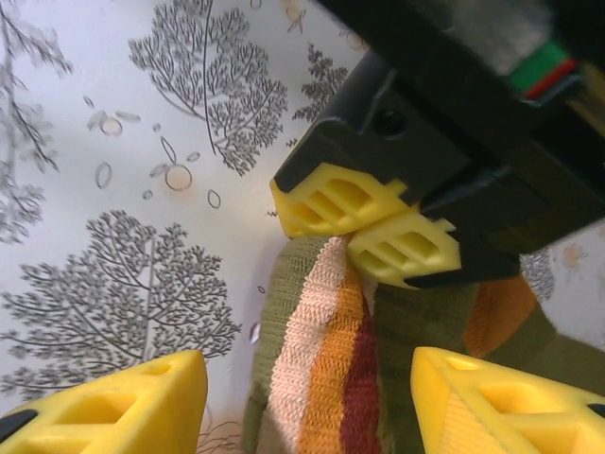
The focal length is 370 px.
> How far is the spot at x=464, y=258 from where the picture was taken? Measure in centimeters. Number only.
8.1
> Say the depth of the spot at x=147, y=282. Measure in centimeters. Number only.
11.4
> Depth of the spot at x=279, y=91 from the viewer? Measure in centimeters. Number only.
15.3
